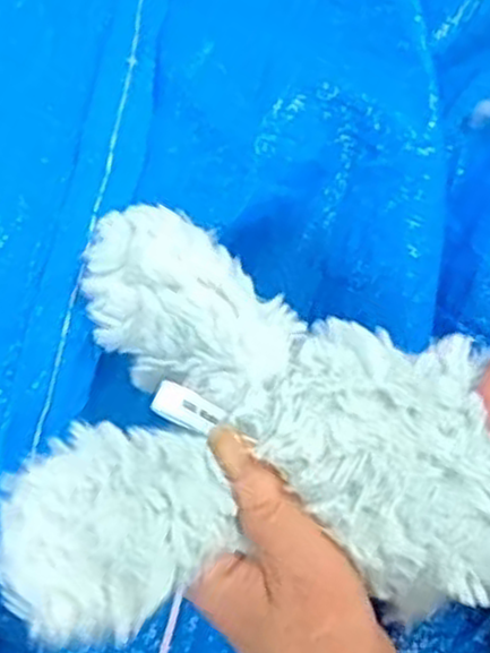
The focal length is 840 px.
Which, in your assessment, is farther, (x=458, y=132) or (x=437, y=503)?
(x=458, y=132)

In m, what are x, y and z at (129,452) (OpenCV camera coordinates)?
(-0.036, 0.039, 0.264)

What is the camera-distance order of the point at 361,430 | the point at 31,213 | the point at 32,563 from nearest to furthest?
the point at 32,563 < the point at 361,430 < the point at 31,213

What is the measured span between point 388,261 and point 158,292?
0.11 meters

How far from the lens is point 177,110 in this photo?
36.8cm

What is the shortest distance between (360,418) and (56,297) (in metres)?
0.14

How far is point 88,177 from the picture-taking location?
0.36 m

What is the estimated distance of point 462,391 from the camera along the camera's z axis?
312mm

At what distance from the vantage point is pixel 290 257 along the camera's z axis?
0.39m

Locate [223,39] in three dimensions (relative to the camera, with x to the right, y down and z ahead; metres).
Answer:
(-0.009, -0.129, 0.375)

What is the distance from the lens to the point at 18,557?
0.24m

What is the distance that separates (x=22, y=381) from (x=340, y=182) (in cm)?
16.0

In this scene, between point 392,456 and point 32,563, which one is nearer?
point 32,563

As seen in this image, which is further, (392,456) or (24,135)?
(24,135)

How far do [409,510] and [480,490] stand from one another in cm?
2.7

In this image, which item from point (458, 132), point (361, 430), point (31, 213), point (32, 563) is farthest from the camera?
point (458, 132)

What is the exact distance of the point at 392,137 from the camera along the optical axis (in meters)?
0.36

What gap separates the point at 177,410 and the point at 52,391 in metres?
0.07

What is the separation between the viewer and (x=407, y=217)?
1.182 ft

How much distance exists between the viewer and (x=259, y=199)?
1.177 feet

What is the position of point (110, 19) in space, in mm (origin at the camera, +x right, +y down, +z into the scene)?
(-62, -142, 390)

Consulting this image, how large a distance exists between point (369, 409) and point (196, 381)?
0.206 ft

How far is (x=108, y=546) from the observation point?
25.0cm
